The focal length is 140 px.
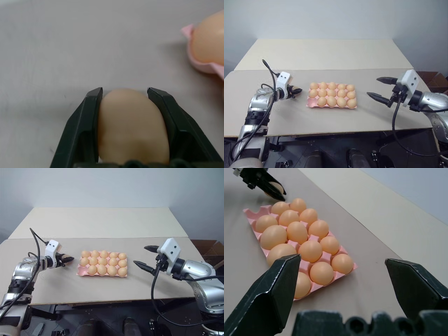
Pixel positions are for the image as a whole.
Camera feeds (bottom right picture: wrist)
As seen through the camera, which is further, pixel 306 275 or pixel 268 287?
pixel 306 275

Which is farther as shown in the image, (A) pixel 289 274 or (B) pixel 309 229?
(B) pixel 309 229

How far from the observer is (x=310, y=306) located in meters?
0.21

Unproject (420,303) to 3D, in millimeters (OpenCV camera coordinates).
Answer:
(41, 25, 65)

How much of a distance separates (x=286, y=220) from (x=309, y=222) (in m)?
0.05

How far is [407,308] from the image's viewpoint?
0.08m

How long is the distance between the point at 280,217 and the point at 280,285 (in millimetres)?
257

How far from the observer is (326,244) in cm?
26.0

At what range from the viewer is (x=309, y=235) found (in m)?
0.28

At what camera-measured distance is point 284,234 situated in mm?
249

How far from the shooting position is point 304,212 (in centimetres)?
31.2

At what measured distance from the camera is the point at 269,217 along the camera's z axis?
0.27 meters

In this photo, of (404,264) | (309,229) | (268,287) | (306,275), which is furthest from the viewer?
(309,229)

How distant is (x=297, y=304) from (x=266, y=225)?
158 mm

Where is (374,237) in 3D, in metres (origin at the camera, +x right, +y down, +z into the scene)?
(0.108, -0.038, 0.372)

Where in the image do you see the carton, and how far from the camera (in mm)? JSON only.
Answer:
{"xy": [251, 213], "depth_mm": 292}

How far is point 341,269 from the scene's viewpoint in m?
0.24
